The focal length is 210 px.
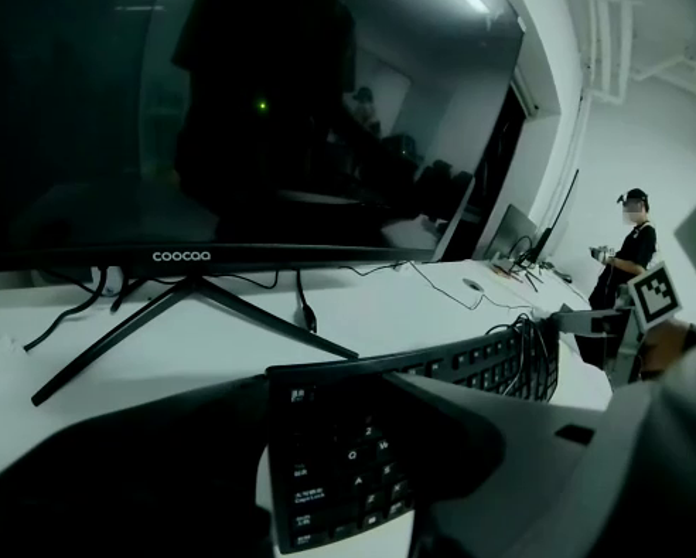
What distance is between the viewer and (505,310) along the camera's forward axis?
0.493 metres

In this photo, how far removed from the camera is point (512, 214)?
74.6 centimetres

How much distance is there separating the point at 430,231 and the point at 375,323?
14.9 cm

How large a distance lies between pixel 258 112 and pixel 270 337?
216 millimetres

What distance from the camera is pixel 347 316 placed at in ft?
1.003

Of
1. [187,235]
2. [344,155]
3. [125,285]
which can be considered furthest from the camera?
[125,285]

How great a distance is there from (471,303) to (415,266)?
16.2cm

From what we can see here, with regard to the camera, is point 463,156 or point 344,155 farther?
point 463,156

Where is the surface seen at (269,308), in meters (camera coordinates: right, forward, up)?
(-0.104, 0.271, -0.039)

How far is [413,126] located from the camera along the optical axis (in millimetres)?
161

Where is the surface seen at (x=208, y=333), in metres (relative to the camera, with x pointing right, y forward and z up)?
(-0.151, 0.203, -0.062)

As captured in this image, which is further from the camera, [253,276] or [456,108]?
[253,276]

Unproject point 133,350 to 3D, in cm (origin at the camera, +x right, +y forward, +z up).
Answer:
(-20.9, 14.7, -7.5)

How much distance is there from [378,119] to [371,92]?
2.2 cm

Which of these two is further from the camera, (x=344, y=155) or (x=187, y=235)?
(x=344, y=155)

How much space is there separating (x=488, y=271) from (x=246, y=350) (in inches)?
32.88

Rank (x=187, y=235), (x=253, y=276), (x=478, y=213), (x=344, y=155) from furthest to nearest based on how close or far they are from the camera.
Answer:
(x=478, y=213)
(x=253, y=276)
(x=344, y=155)
(x=187, y=235)

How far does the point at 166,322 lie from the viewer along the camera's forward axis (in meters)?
0.189

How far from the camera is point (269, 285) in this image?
0.309 metres

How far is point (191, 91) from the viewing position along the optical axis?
0.076 metres

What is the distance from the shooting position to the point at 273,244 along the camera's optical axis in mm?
170

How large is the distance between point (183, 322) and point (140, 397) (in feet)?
0.316

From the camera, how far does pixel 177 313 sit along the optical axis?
0.205m
